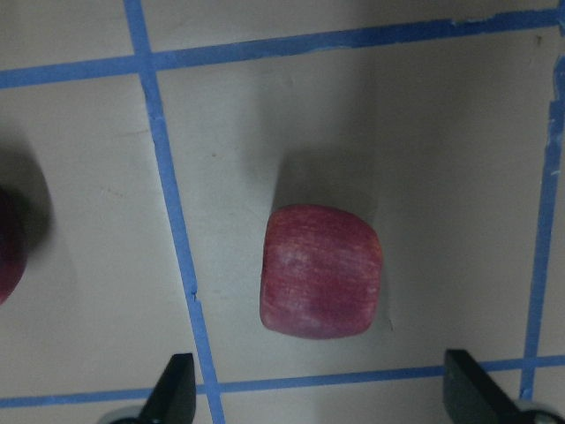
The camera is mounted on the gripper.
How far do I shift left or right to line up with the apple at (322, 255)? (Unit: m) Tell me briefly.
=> Looks like 0.007 metres right.
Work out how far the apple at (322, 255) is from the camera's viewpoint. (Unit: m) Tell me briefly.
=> Roughly 0.212 metres from the viewpoint.
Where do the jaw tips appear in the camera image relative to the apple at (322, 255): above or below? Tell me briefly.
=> The jaw tips appear below the apple at (322, 255) in the camera image.
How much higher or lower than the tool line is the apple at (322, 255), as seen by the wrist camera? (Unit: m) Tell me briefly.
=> 0.030 metres up in the wrist view.
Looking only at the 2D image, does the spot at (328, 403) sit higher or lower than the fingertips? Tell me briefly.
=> The spot at (328, 403) is lower in the 2D image.
